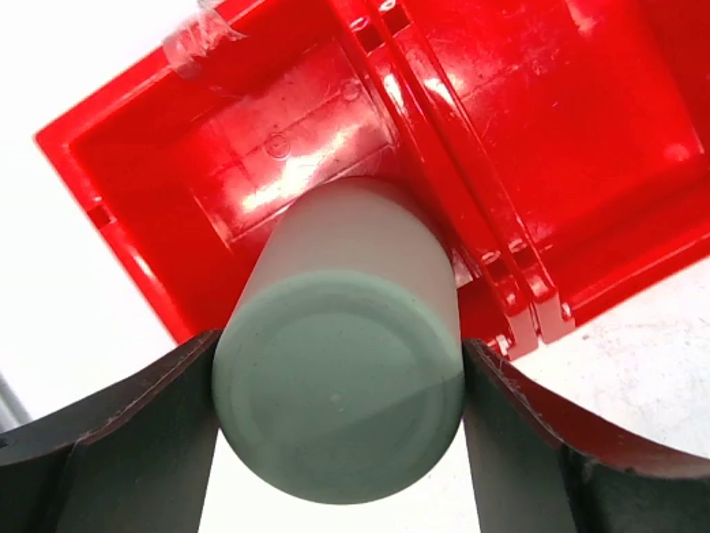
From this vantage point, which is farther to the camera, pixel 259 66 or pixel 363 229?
pixel 259 66

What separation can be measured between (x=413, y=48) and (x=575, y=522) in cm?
15.1

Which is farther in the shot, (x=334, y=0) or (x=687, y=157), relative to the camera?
(x=687, y=157)

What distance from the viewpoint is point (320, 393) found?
124 millimetres

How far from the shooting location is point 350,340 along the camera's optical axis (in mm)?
122

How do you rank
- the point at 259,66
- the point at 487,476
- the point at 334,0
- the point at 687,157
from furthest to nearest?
1. the point at 687,157
2. the point at 259,66
3. the point at 334,0
4. the point at 487,476

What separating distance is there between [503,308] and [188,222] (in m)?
0.143

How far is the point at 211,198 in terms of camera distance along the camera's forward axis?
0.866 ft

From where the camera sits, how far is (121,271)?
0.914ft

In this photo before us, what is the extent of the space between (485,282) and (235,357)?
0.106 m

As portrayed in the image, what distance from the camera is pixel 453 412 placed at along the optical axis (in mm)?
124

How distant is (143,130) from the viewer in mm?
214

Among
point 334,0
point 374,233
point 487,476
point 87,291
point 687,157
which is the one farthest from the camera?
point 87,291

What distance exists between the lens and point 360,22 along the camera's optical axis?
17.5cm

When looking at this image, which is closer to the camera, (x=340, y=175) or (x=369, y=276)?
(x=369, y=276)

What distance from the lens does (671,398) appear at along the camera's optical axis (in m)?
0.278

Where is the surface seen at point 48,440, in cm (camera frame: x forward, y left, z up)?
(7.5, 4.4, -2.5)

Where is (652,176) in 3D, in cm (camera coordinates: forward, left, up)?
(25.1, -14.0, 4.2)

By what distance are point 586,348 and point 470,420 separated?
0.174m

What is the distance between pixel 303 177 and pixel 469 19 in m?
0.103

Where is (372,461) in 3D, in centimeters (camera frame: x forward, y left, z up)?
(12.7, -0.4, -4.7)

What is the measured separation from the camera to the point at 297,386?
0.124 metres
